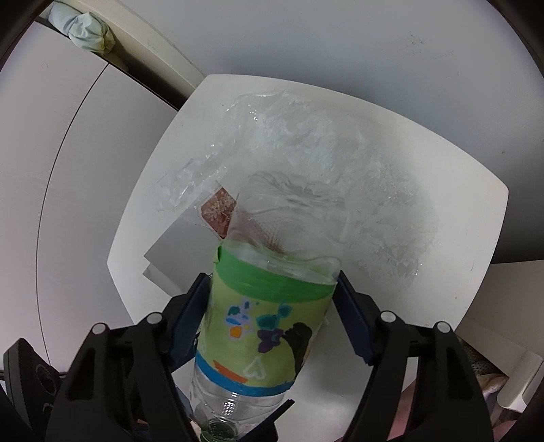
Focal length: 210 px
Q: What depth would a depth sensor at the camera report for the point at column 367, row 255 (cm)?
A: Approx. 13.2cm
Q: Camera distance of the point at column 342, row 279 (cm)?
A: Approx. 10.5cm
Q: So how far away from us is the point at column 341, row 177 in this picture (cm)?
A: Approx. 14.4cm
Q: how about the point at column 399, row 121, is it farther than 6cm from the camera
(Y/N)
A: Y
Q: How far does the camera sit from the point at column 206, row 166 (cm)?
A: Approx. 20.2cm
